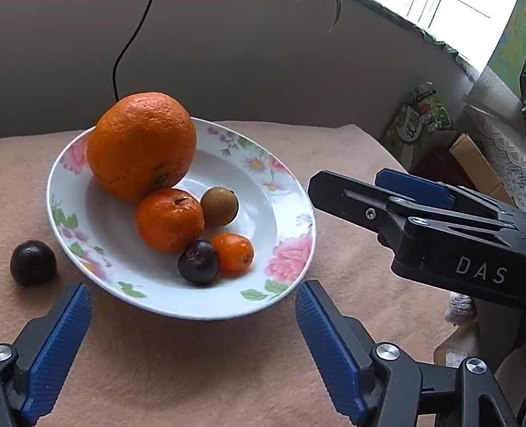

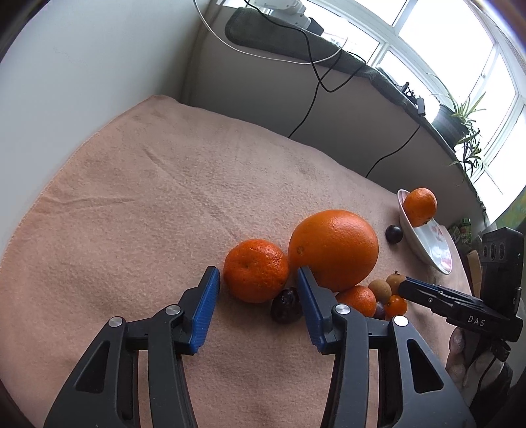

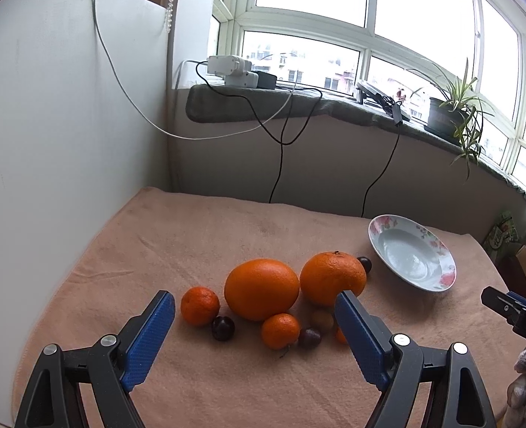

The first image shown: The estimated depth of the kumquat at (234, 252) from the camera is 20 cm.
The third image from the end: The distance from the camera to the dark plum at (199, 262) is 18 cm.
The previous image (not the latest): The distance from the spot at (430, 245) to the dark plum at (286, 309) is 36 cm.
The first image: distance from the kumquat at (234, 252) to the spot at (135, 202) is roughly 7 cm
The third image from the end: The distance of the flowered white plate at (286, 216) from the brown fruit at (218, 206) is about 5 cm.
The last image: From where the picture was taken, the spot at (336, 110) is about 45 cm away.
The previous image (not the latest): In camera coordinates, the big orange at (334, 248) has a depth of 12 cm.
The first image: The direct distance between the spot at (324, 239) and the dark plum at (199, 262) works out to 13 cm.
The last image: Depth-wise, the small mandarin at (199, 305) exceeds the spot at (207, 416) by 7 cm.
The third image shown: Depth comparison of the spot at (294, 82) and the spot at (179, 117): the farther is the spot at (294, 82).
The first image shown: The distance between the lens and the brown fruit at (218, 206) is 22 cm.
